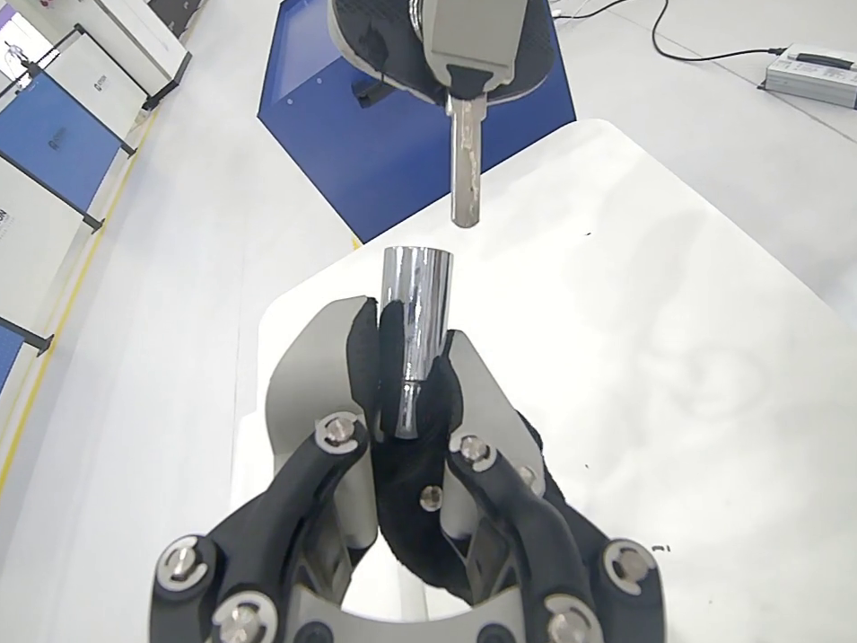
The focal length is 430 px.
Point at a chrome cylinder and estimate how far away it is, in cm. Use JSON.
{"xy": [416, 305], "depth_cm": 10.9}
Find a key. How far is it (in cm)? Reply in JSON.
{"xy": [464, 155], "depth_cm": 10.8}
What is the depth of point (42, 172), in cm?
348.5
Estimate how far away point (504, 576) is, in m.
0.075
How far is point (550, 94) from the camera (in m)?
0.616
